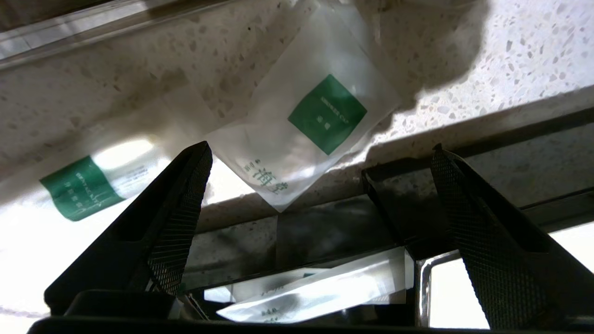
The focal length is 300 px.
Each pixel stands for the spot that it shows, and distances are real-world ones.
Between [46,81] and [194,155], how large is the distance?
0.231 feet

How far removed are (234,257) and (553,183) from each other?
164 mm

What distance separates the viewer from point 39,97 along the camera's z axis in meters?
0.13

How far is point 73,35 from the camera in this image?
12.0 centimetres

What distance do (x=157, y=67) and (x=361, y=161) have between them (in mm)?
112

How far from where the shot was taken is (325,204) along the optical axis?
0.18m

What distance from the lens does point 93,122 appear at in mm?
137

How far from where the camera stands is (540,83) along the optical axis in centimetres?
16.3

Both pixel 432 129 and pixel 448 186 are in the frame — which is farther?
pixel 432 129

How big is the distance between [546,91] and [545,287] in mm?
139

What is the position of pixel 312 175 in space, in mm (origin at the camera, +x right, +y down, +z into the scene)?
(7, 2, 150)

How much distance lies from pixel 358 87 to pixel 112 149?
0.12 metres

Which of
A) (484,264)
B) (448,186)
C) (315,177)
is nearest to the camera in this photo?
(484,264)

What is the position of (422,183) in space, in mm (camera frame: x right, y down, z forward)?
(65, 7, 158)

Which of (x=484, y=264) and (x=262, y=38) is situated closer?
(x=484, y=264)

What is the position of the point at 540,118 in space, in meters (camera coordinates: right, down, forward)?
(0.141, -0.031, 0.175)

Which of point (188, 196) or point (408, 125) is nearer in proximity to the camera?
point (188, 196)

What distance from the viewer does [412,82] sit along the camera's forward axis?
0.15m

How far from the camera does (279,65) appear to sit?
135 mm

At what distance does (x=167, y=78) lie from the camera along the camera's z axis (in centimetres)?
13.2

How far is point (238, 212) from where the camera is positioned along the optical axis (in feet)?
0.58

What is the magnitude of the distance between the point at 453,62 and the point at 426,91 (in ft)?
0.06

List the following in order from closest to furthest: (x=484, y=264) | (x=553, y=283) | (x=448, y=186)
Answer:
(x=553, y=283) → (x=484, y=264) → (x=448, y=186)
